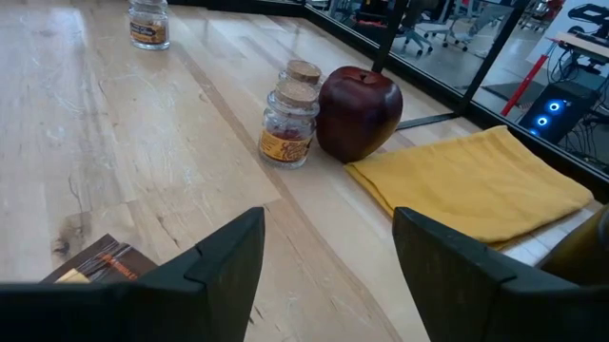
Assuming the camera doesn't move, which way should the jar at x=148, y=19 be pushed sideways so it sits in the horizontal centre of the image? right
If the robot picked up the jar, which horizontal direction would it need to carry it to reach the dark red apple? right
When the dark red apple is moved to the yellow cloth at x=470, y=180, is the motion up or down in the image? down
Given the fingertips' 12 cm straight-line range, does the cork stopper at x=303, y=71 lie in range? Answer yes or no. no
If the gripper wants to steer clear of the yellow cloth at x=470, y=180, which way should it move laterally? left
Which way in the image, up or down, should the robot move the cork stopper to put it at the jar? up
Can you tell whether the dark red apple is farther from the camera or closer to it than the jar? closer
